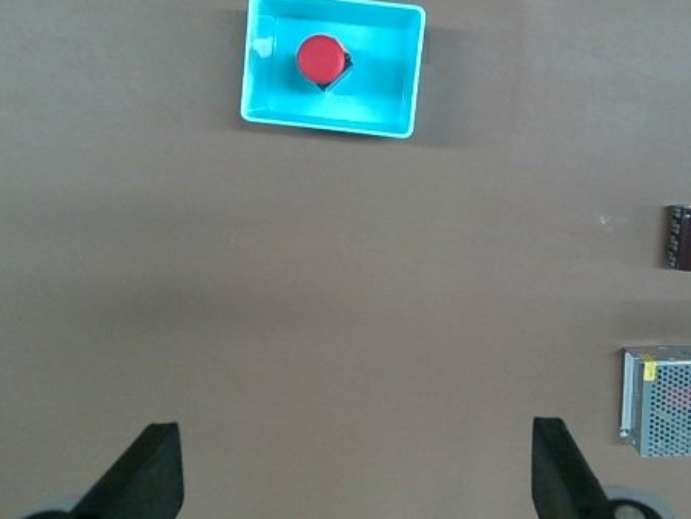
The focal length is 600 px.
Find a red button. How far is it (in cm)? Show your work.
Location: (320, 56)
Opposite edges: (304, 42), (338, 75)
Size in the image = √((338 − 304)² + (75 − 42)²) = 47 px
True size ≈ 3.8 cm
Depth = focal length × true size / size in the image = 600 × 3.8 / 47 = 48.5 cm
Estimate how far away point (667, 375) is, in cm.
56.9
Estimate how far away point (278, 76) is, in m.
0.556
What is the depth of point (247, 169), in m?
0.567
